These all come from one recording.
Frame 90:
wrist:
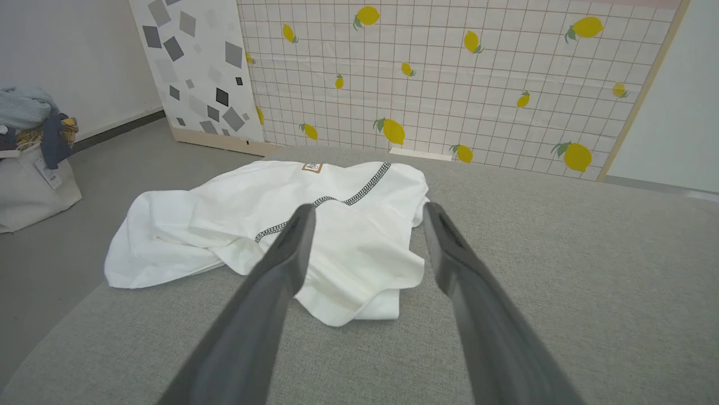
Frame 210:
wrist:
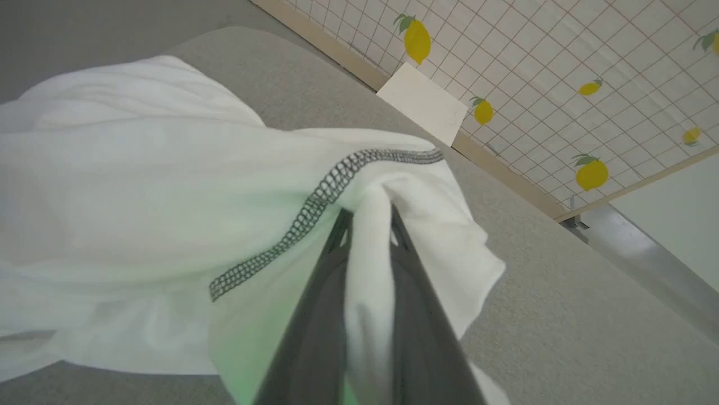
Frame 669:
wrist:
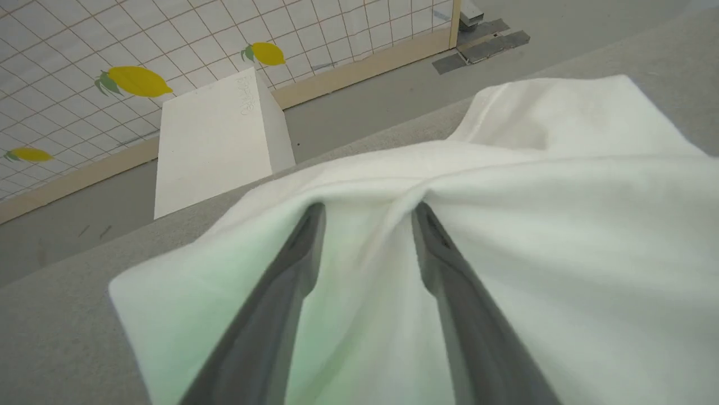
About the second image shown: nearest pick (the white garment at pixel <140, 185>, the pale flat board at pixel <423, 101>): white garment
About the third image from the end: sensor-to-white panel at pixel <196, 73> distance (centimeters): 111.1
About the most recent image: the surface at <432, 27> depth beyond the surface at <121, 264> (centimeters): 45.4
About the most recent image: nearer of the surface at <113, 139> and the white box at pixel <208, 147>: white box at pixel <208, 147>
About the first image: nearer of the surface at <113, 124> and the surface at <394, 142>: surface at <394, 142>
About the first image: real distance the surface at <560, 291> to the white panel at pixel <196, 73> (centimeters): 134.8
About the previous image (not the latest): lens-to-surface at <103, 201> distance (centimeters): 14.8
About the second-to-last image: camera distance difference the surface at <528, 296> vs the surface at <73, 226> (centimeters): 10.0
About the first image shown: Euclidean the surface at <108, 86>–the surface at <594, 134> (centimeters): 213.7
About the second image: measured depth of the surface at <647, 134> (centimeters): 59.2
